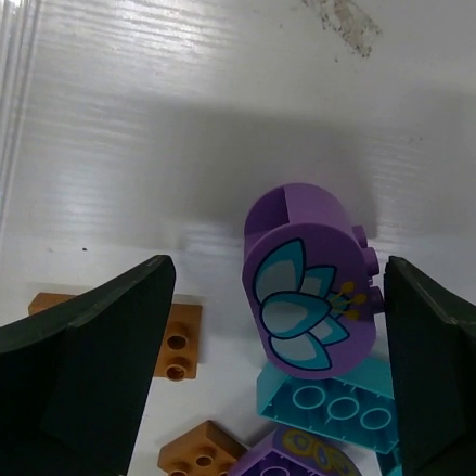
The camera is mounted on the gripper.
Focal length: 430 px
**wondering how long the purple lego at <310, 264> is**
6.7 cm.

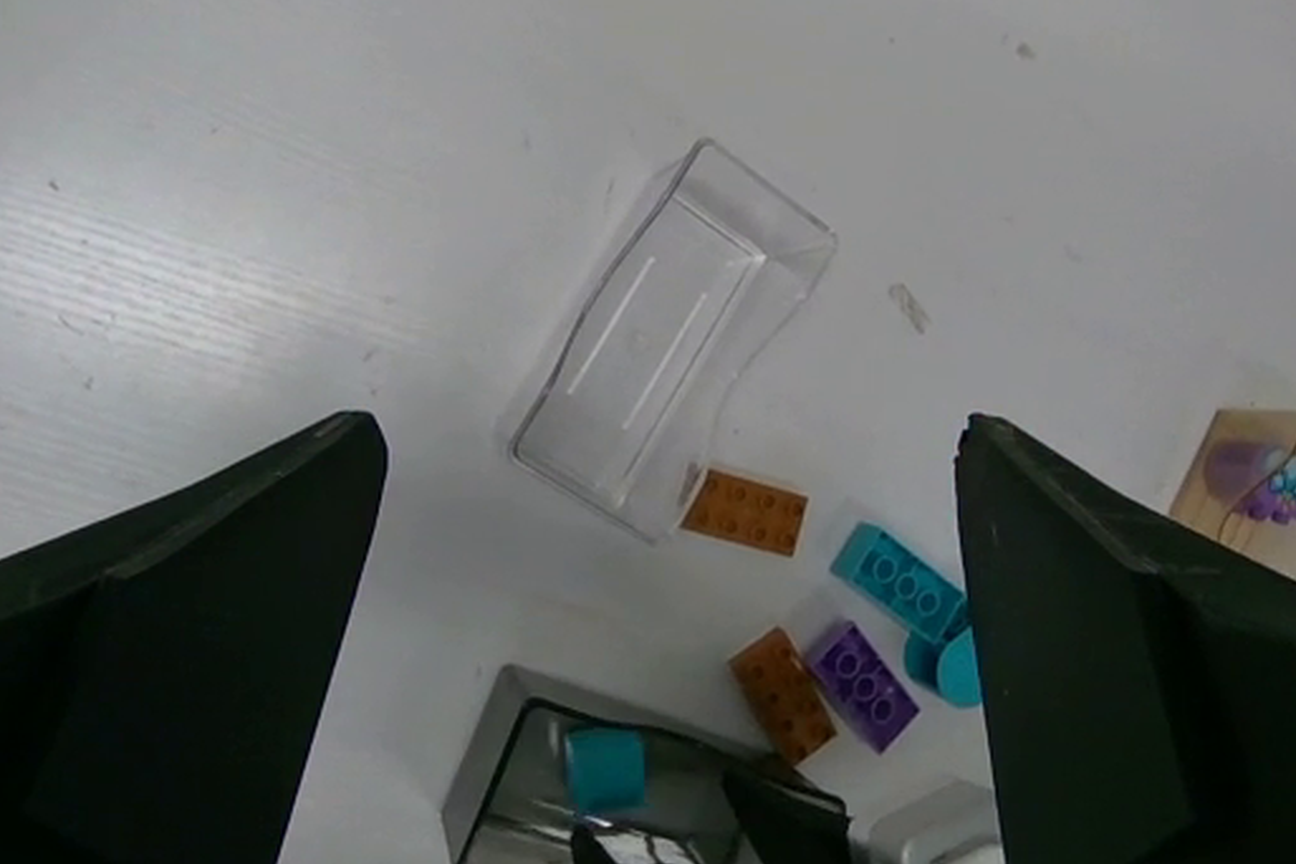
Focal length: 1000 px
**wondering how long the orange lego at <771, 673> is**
6.4 cm.

